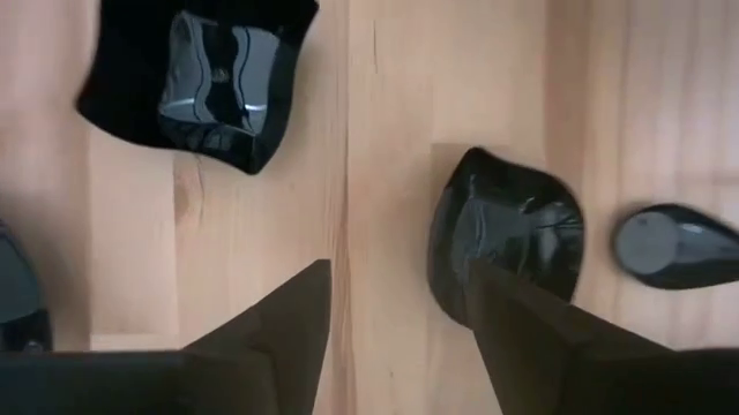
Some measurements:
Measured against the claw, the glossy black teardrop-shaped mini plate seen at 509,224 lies right.
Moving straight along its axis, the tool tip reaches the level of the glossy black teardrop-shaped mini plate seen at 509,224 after 7.2 cm.
